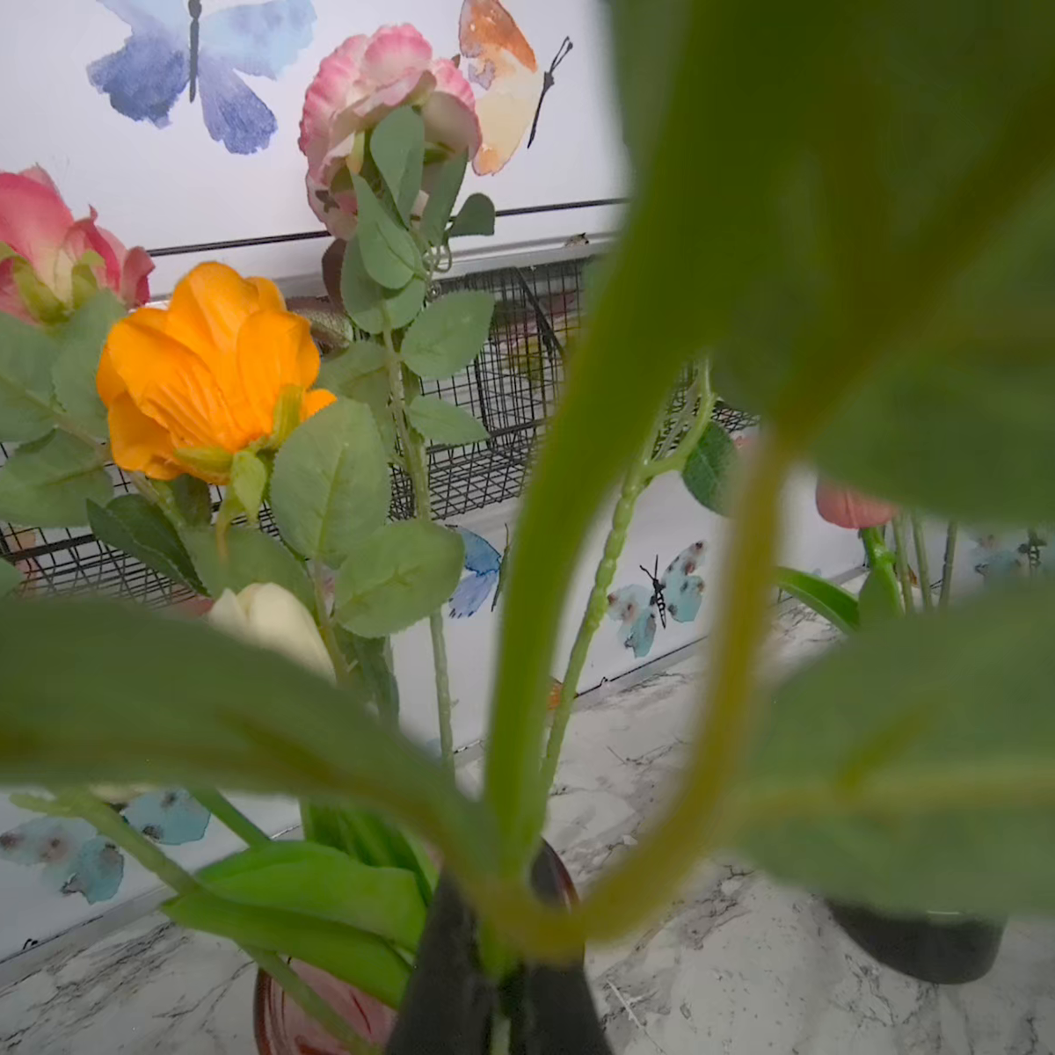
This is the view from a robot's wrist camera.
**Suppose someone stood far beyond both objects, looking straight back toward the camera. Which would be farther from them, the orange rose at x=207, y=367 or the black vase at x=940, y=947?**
the orange rose

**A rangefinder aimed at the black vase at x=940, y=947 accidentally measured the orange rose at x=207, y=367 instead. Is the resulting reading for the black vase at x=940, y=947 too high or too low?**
too low

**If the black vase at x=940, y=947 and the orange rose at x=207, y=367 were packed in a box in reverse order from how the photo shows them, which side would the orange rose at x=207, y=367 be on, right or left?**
right

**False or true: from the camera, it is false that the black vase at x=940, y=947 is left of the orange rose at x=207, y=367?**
true

